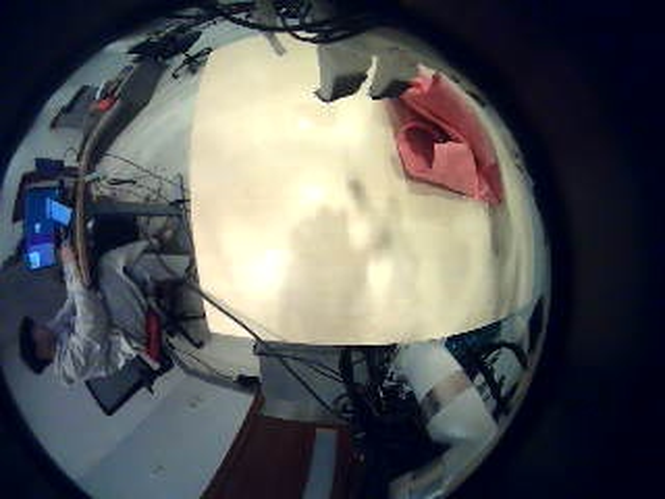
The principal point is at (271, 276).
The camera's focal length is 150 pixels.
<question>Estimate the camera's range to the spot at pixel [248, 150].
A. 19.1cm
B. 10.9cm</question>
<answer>A</answer>
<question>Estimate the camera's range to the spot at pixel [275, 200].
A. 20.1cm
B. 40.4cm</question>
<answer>A</answer>
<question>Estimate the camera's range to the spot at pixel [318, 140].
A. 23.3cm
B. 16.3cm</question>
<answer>B</answer>
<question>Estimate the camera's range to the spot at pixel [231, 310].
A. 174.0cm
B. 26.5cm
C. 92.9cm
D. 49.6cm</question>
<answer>B</answer>
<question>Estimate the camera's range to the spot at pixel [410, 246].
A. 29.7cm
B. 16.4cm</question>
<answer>B</answer>
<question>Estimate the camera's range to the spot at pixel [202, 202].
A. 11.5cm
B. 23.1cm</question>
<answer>B</answer>
